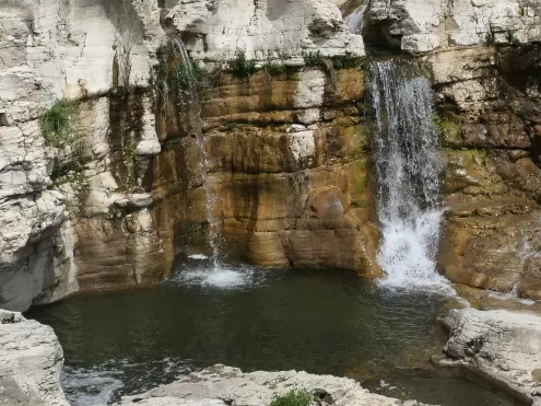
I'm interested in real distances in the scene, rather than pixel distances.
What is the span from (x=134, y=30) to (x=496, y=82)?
5607mm

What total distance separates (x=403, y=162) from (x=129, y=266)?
4.29m

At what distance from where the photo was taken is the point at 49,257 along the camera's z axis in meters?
15.9

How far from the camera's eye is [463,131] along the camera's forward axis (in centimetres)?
1786

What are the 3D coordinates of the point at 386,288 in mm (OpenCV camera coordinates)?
(1573, 1157, 16199)

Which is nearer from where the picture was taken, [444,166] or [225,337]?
[225,337]

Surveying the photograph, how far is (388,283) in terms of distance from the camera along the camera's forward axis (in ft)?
53.6

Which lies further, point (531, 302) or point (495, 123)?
point (495, 123)

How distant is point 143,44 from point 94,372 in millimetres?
4804

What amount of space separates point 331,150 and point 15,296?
191 inches

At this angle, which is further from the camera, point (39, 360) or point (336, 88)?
point (336, 88)

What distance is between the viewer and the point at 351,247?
54.8 ft

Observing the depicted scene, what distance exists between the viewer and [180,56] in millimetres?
17066

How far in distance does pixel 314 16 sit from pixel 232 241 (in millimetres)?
3401

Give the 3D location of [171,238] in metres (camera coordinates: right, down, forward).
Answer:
(-1.38, 0.49, 16.90)

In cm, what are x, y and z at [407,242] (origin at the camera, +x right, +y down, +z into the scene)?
(196, 56, 1706)

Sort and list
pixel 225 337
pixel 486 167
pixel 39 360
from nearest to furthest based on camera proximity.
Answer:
pixel 39 360
pixel 225 337
pixel 486 167

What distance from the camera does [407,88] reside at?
58.2 ft

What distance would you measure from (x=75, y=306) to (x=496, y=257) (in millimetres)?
5647

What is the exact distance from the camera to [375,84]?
1757 centimetres

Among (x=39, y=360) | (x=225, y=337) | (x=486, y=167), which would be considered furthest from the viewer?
(x=486, y=167)

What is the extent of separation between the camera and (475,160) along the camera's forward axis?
17728 millimetres

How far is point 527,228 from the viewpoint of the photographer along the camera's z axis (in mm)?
16504
